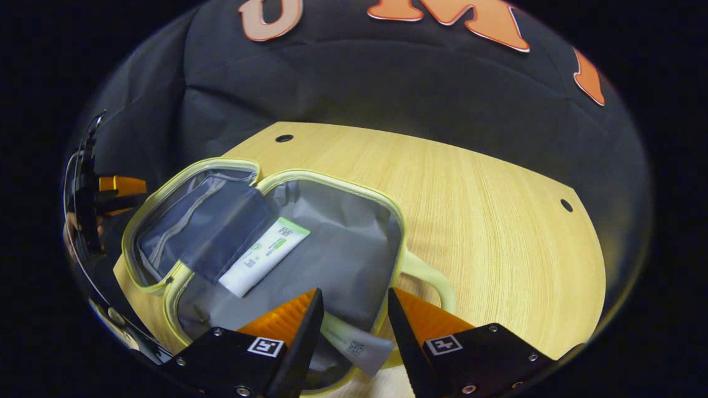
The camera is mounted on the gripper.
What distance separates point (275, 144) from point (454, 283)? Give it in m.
0.548
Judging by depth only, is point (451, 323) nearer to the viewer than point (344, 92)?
yes
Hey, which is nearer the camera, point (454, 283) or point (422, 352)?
point (422, 352)
